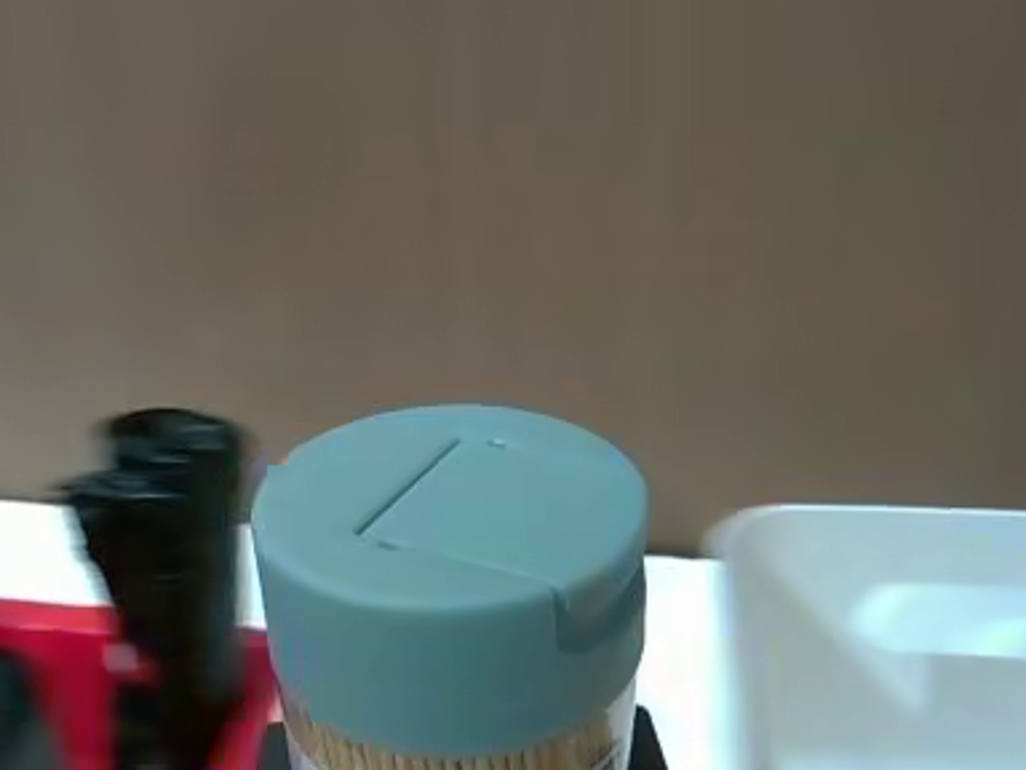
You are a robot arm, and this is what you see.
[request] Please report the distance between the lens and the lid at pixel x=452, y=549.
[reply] Approximately 11 centimeters.
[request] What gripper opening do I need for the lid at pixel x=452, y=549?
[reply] Maybe 4 centimeters.
